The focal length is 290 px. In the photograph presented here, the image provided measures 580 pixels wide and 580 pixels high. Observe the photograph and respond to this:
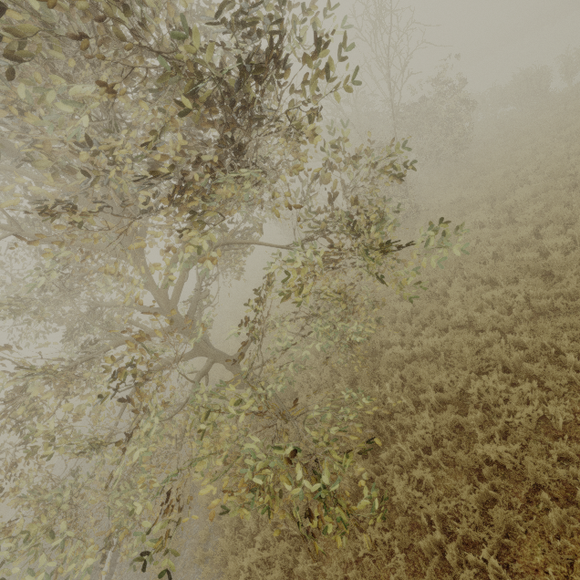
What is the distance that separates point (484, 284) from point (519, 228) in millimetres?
2415

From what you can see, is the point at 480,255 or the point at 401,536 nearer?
the point at 401,536

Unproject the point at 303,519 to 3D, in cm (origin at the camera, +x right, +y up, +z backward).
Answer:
(28, -479, -609)

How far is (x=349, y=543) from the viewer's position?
5495mm

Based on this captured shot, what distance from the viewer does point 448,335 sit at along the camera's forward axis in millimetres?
7998

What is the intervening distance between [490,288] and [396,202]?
6.25 m

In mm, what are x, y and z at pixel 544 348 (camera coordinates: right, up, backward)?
(5642, -1302, -6455)

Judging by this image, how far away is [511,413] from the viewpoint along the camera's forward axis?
5.85 metres

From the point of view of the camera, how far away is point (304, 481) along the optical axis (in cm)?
415

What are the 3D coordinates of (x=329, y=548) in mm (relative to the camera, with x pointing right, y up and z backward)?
(789, -5126, -5784)

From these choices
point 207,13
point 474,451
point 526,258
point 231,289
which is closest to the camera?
point 207,13

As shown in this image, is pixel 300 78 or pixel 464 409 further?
pixel 300 78

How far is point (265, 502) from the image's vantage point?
3.62 metres

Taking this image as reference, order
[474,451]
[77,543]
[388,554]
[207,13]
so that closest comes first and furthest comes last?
[207,13], [77,543], [388,554], [474,451]

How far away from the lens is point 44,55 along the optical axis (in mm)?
3451

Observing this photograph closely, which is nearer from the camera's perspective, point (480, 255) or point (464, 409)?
point (464, 409)

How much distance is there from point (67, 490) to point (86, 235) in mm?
5000

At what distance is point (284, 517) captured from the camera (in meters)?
3.61

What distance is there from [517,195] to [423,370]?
26.2 ft

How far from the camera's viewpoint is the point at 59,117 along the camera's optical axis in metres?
2.51

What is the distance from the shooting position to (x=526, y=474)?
4900 millimetres
